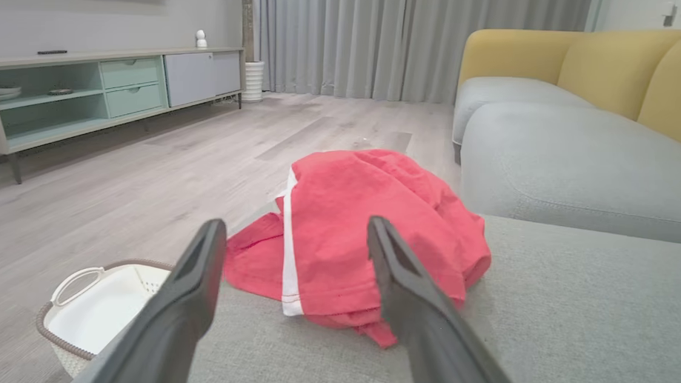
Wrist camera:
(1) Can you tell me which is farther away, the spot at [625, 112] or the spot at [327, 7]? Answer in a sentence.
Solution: For the spot at [625, 112] versus the spot at [327, 7], the deeper object is the spot at [327, 7].
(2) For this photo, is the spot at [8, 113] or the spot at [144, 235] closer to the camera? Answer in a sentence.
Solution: Looking at the spot at [8, 113] and the spot at [144, 235], what sits nearer the lens is the spot at [144, 235].
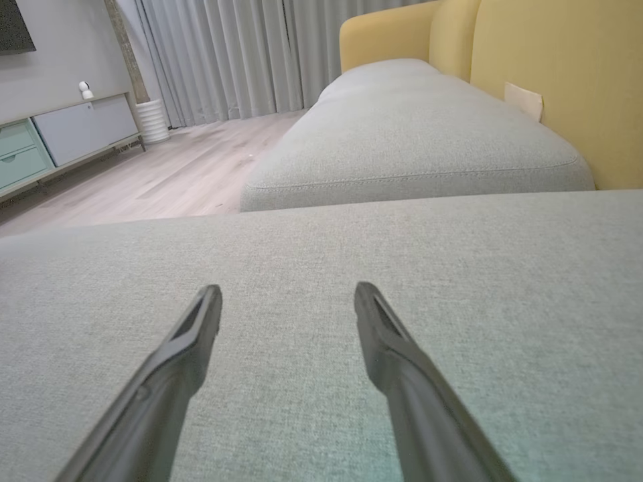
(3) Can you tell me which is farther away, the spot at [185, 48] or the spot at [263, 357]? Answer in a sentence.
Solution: For the spot at [185, 48] versus the spot at [263, 357], the deeper object is the spot at [185, 48].
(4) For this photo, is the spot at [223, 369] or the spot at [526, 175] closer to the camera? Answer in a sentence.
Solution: Looking at the spot at [223, 369] and the spot at [526, 175], what sits nearer the lens is the spot at [223, 369].
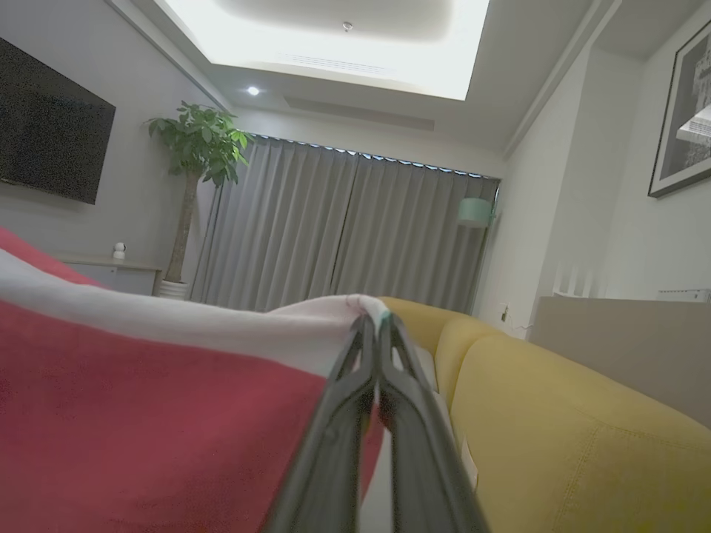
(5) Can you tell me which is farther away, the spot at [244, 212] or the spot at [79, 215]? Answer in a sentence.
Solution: For the spot at [244, 212] versus the spot at [79, 215], the deeper object is the spot at [244, 212].
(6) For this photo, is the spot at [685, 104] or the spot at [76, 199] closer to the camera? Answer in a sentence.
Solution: Looking at the spot at [685, 104] and the spot at [76, 199], what sits nearer the lens is the spot at [685, 104].
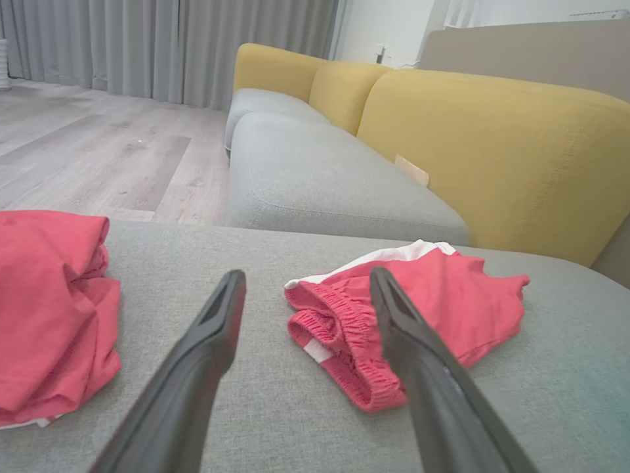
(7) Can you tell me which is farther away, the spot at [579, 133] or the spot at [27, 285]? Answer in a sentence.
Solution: For the spot at [579, 133] versus the spot at [27, 285], the deeper object is the spot at [579, 133].
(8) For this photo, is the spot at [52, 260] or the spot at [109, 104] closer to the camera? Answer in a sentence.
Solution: Looking at the spot at [52, 260] and the spot at [109, 104], what sits nearer the lens is the spot at [52, 260].
